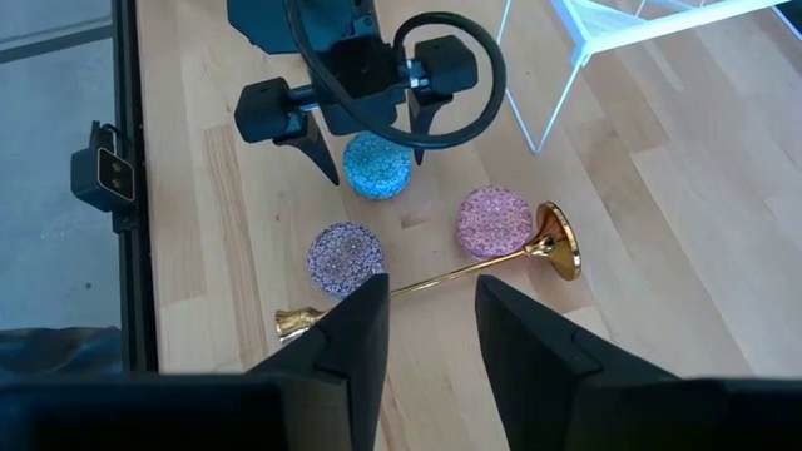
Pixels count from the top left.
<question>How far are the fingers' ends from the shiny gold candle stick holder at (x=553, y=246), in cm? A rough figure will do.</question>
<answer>Approximately 24 centimetres</answer>
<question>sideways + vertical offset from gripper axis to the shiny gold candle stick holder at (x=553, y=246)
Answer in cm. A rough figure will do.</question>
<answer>Right 11 centimetres, down 7 centimetres</answer>
